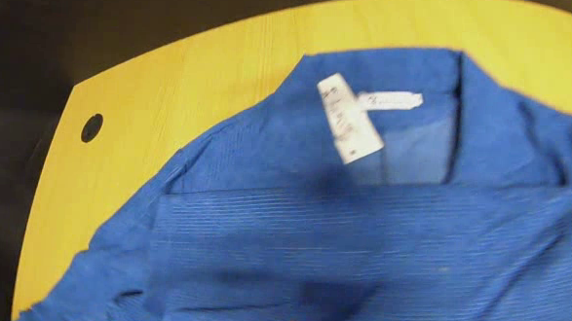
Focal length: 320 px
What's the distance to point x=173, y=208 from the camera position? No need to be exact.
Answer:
Roughly 27 cm
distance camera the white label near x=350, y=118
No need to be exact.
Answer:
Roughly 27 cm
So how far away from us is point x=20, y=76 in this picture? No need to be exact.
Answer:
Roughly 41 cm
